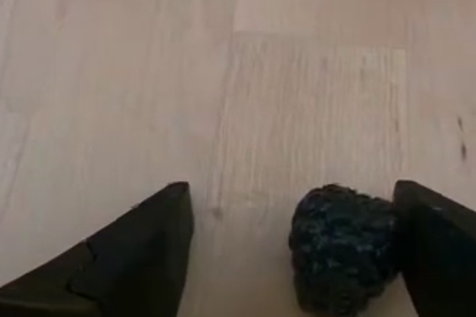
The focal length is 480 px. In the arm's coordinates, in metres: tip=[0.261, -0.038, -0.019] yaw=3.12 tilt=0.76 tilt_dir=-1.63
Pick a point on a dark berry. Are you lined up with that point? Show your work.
Dark berry: pixel (341, 252)
Where the gripper would land, going straight down: (281, 207)
Offset right in the image: about 0.007 m
Offset up in the image: about -0.014 m
Image right, in the arm's axes = (cos(yaw), sin(yaw)) = (cos(3.12), sin(3.12)) = (-1.000, 0.022)
Image up, in the arm's axes = (-sin(yaw), cos(yaw)) = (-0.022, -1.000)
Move = offset right * image right + offset up * image up = 0.007 * (-1.000, 0.022) + (-0.014) * (-0.022, -1.000) = (-0.007, 0.014) m
New position = tip + move = (0.261, -0.038) + (-0.007, 0.014) = (0.254, -0.024) m
Length of the move = sqrt((-0.007)^2 + 0.014^2) = 0.016 m
Lined up (within 0.02 m)? 0.016 < 0.02, so yes
